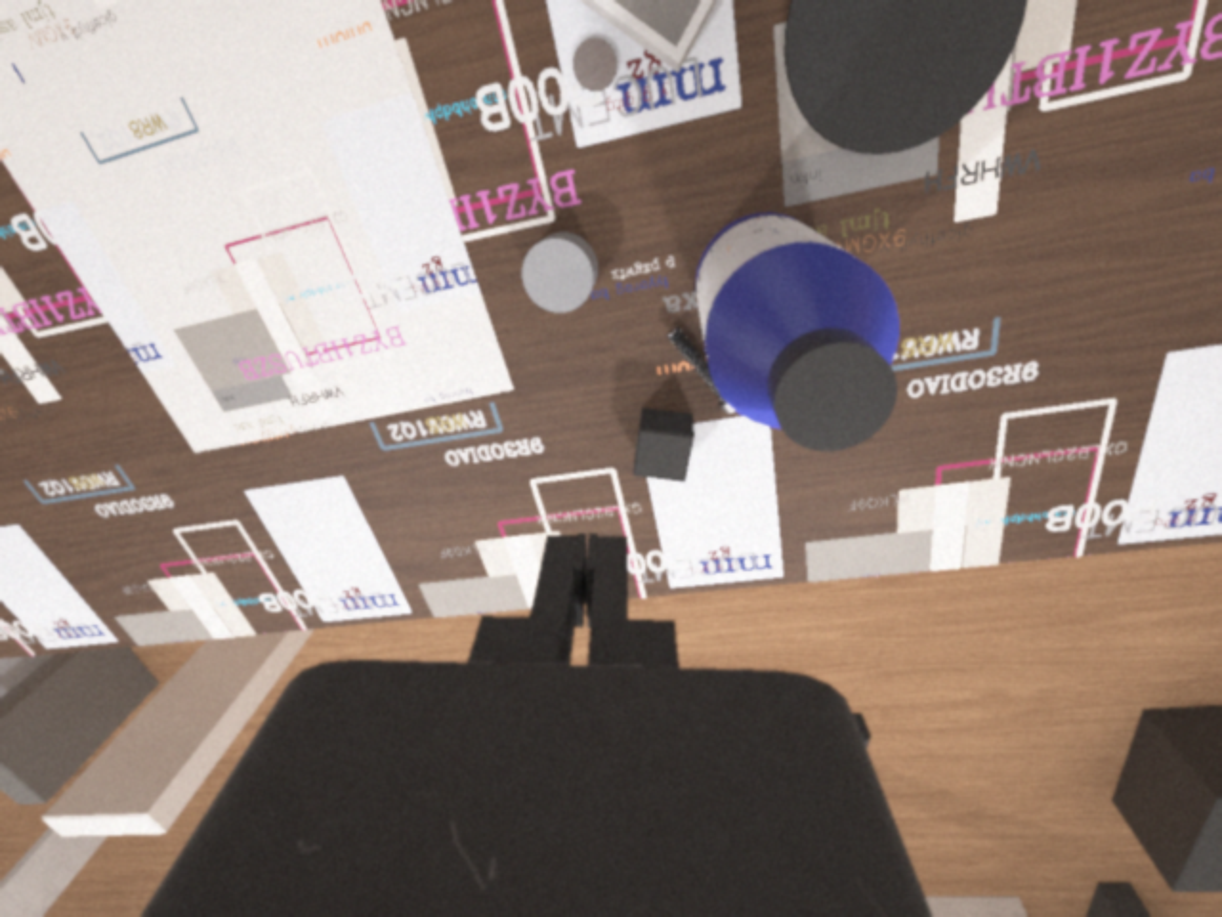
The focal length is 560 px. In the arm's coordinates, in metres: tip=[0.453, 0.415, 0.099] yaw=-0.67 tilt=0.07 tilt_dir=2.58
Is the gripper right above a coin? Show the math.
Coin: at (594, 63)
Spot straight below the gripper: (624, 378)
Offset right in the image ≈ -0.015 m
Offset up in the image ≈ 0.138 m
Image right, in the arm's axes = (cos(yaw), sin(yaw)) = (cos(-0.67), sin(-0.67)) = (0.784, -0.621)
Image up, in the arm's axes = (-sin(yaw), cos(yaw)) = (0.621, 0.784)
Move = offset right × image right + offset up × image up = -0.015 × (0.784, -0.621) + 0.138 × (0.621, 0.784) = (0.074, 0.118) m
Goal = tip + move = (0.453, 0.415) + (0.074, 0.118) = (0.527, 0.533) m
Distance to move = √(0.074² + 0.118²) = 0.139 m
Lined up (within 0.02 m)? 0.139 ≥ 0.02, so no
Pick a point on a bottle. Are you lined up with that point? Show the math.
Bottle: at (795, 329)
Spot straight below the gripper: (624, 378)
Offset right in the image ≈ 0.055 m
Offset up in the image ≈ 0.065 m
Image right, in the arm's axes = (cos(yaw), sin(yaw)) = (cos(-0.67), sin(-0.67)) = (0.784, -0.621)
Image up, in the arm's axes = (-sin(yaw), cos(yaw)) = (0.621, 0.784)
Move = offset right × image right + offset up × image up = 0.055 × (0.784, -0.621) + 0.065 × (0.621, 0.784) = (0.083, 0.017) m
Goal = tip + move = (0.453, 0.415) + (0.083, 0.017) = (0.536, 0.432) m
Distance to move = √(0.083² + 0.017²) = 0.085 m
Lined up (within 0.02 m)? 0.085 ≥ 0.02, so no
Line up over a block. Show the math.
Block: at (663, 446)
Spot straight below the gripper: (624, 378)
Offset right in the image ≈ 0.022 m
Offset up in the image ≈ -0.023 m
Image right, in the arm's axes = (cos(yaw), sin(yaw)) = (cos(-0.67), sin(-0.67)) = (0.784, -0.621)
Image up, in the arm's axes = (-sin(yaw), cos(yaw)) = (0.621, 0.784)
Move = offset right × image right + offset up × image up = 0.022 × (0.784, -0.621) + (-0.023) × (0.621, 0.784) = (0.003, -0.032) m
Goal = tip + move = (0.453, 0.415) + (0.003, -0.032) = (0.456, 0.383) m
Distance to move = √(0.003² + (-0.032)²) = 0.032 m
Lined up before moving (within 0.02 m)? 0.032 ≥ 0.02, so no
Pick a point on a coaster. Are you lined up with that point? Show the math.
Coaster: at (894, 65)
Spot straight below the gripper: (624, 378)
Offset right in the image ≈ 0.103 m
Offset up in the image ≈ 0.137 m
Image right, in the arm's axes = (cos(yaw), sin(yaw)) = (cos(-0.67), sin(-0.67)) = (0.784, -0.621)
Image up, in the arm's axes = (-sin(yaw), cos(yaw)) = (0.621, 0.784)
Move = offset right × image right + offset up × image up = 0.103 × (0.784, -0.621) + 0.137 × (0.621, 0.784) = (0.166, 0.043) m
Goal = tip + move = (0.453, 0.415) + (0.166, 0.043) = (0.619, 0.458) m
Distance to move = √(0.166² + 0.043²) = 0.171 m
Lined up (within 0.02 m)? 0.171 ≥ 0.02, so no
